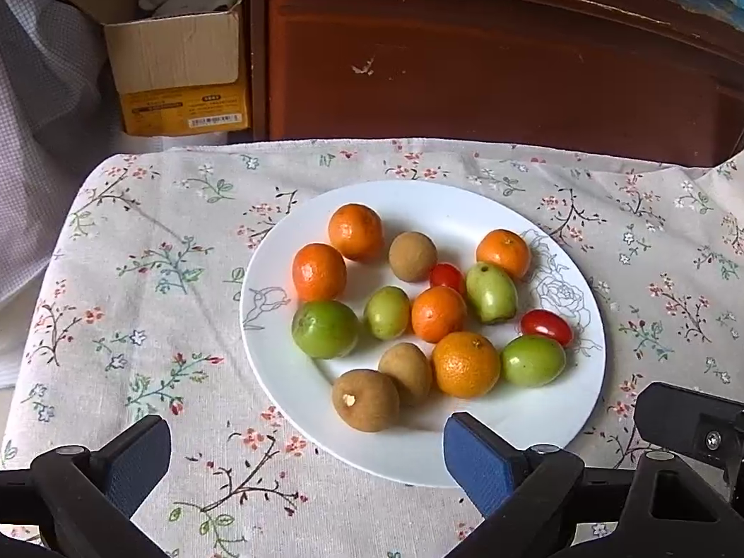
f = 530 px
<question>How far off is the round green fruit at (x=325, y=330) from whoever took this picture?</question>
<answer>approximately 0.251 metres</answer>
<question>How far off is the white plate from whoever took this picture?</question>
<answer>approximately 0.245 metres</answer>
<question>How far off is the brown fruit at (x=365, y=400) from whoever took this picture?</question>
<answer>approximately 0.223 metres</answer>
<question>How far off is the counter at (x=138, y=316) from whoever took this picture?</question>
<answer>approximately 0.286 metres</answer>
<question>How far off is the biggest orange from whoever took this picture?</question>
<answer>approximately 0.241 metres</answer>
<question>Looking at the brown fruit at (x=365, y=400), how wide is it?</question>
<answer>approximately 0.030 metres</answer>
